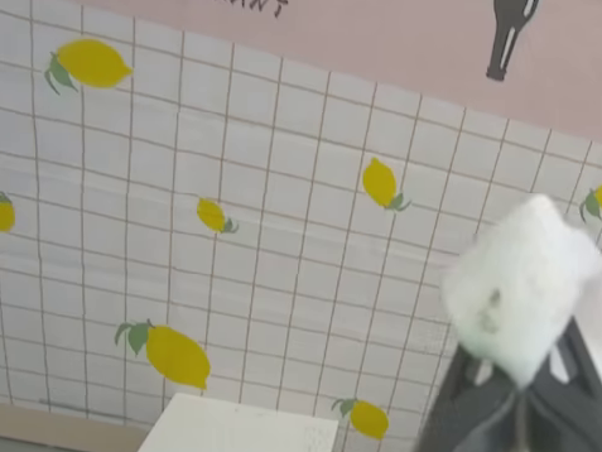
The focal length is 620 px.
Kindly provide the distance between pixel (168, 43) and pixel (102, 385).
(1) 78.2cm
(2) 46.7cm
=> 2
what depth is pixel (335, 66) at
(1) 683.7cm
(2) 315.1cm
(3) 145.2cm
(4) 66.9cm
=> 4
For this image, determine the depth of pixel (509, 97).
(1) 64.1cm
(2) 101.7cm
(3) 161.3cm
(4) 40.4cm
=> 1
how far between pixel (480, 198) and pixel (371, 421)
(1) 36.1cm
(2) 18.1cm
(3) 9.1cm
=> 1
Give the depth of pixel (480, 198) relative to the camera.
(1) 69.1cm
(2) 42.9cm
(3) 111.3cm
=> 1
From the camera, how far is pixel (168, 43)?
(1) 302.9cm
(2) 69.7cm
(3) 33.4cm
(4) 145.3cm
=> 2
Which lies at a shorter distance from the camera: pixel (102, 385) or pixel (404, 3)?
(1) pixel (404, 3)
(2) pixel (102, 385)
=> 1
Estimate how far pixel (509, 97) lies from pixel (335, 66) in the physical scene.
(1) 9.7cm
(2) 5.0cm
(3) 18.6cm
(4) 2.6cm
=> 3
